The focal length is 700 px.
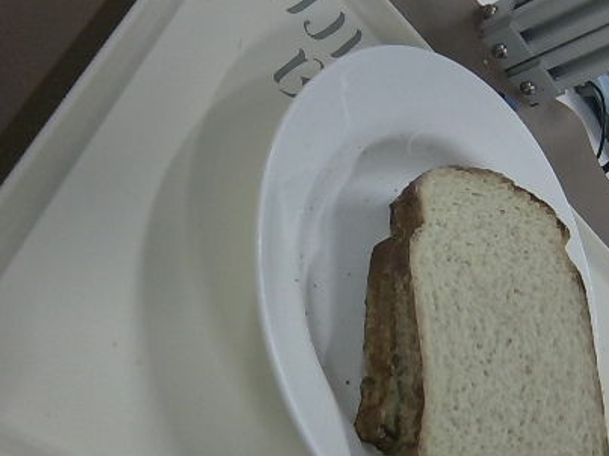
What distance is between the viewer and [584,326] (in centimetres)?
32.6

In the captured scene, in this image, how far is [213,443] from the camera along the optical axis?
9.70 inches

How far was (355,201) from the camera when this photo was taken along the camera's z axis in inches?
12.49

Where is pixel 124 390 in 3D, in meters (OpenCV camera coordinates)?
(-0.058, 0.052, 0.231)

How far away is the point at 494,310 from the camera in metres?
0.295

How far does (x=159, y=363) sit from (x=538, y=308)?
0.170 metres

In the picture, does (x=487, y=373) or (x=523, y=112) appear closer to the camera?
(x=487, y=373)

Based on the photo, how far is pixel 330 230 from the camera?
0.304 metres

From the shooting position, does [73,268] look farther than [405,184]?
No

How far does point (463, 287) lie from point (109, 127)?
0.152m

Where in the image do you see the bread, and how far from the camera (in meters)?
(506, 346), 0.293 meters

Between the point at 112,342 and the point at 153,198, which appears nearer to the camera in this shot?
the point at 112,342

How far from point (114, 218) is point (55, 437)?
2.84 inches

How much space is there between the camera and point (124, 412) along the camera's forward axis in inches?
9.03

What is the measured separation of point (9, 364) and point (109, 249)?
4.8 centimetres

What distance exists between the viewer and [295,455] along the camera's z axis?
0.266m

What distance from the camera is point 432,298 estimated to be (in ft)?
0.919

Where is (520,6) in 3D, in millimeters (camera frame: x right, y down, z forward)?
(131, -134, 417)

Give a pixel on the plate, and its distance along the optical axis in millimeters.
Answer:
[316, 263], 294 millimeters
